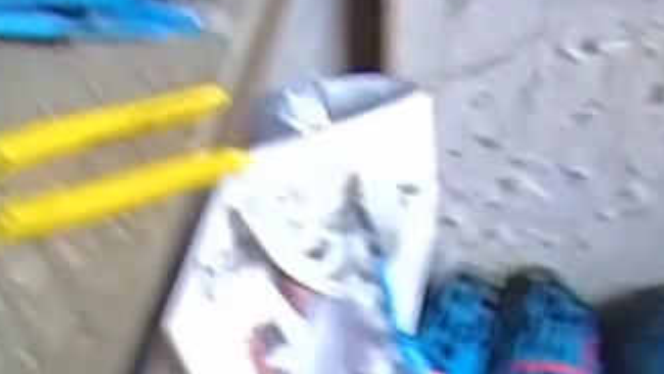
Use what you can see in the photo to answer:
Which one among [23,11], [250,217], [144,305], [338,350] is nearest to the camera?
[144,305]

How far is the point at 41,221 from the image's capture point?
0.430 metres

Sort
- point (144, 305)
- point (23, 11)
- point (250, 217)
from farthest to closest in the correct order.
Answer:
point (250, 217), point (23, 11), point (144, 305)

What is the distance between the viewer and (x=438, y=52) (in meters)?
1.012

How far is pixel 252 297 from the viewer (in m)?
0.872

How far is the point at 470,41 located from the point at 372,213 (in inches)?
7.28

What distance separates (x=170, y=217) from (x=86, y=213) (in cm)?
3.0

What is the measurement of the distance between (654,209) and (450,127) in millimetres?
195

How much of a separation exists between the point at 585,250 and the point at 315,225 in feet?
1.151

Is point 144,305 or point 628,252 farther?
point 628,252

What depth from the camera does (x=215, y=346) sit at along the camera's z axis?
855 millimetres

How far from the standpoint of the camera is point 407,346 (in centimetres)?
98.9

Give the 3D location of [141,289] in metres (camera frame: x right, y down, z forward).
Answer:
(-0.068, 0.036, 0.425)

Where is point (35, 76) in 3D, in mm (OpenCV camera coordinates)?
(-120, -45, 489)

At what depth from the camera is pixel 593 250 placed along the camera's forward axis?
111.7 cm

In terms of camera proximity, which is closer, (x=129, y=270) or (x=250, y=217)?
(x=129, y=270)

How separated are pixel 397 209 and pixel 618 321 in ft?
1.082

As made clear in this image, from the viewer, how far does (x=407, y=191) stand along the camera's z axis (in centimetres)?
88.3

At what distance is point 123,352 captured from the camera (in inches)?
15.94

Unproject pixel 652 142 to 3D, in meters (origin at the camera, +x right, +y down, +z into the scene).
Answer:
(0.266, -0.037, 1.004)

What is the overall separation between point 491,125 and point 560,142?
0.060m

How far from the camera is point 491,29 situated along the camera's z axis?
95.5 cm
